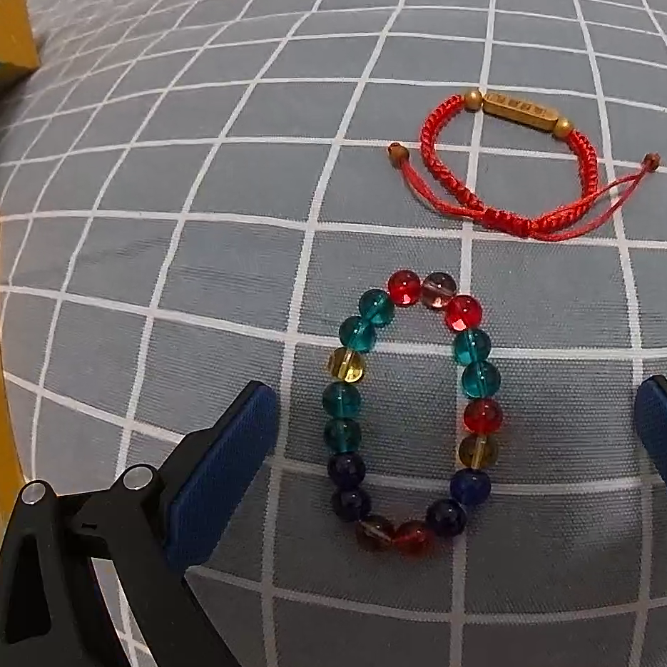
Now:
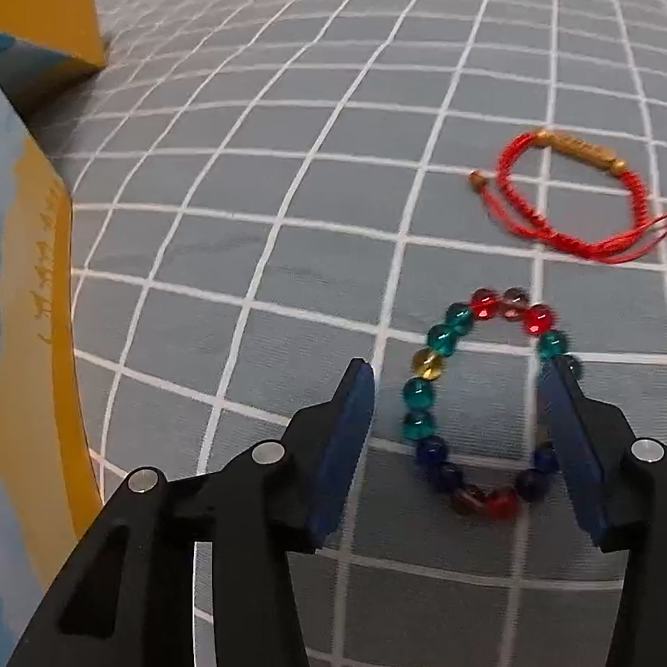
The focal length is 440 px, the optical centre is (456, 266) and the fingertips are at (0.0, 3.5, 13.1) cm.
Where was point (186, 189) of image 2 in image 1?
[97, 190]
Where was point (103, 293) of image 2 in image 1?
[24, 310]
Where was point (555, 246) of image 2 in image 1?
[487, 224]
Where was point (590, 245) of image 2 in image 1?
[528, 220]
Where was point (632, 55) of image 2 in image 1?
[581, 9]
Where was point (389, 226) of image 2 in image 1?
[298, 213]
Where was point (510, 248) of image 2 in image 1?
[434, 229]
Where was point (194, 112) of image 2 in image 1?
[111, 106]
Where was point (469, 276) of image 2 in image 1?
[387, 265]
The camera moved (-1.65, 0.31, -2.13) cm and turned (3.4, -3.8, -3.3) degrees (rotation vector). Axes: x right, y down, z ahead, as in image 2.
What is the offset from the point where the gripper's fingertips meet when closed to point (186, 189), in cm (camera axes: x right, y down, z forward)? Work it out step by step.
In image 1: (97, 190)
Lens distortion: too large to triangulate
Depth by eye ~ 17.0 cm
Right of the camera ~ -12.2 cm
Down from the camera ~ -3.5 cm
From the fingertips = (right, down, depth) - fingertips = (-12.2, -3.5, 17.0) - (0.0, 3.5, 13.1) = (-12.2, -7.0, 3.9) cm
Is that point where the fingertips would close? no
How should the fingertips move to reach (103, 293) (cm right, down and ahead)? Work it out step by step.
In image 1: (24, 310)
Lens distortion: too large to triangulate
Depth by eye ~ 14.2 cm
Right of the camera ~ -15.0 cm
Down from the camera ~ 1.2 cm
From the fingertips = (right, down, depth) - fingertips = (-15.0, 1.2, 14.2) - (0.0, 3.5, 13.1) = (-15.0, -2.3, 1.1) cm
Is that point where the fingertips would close? no
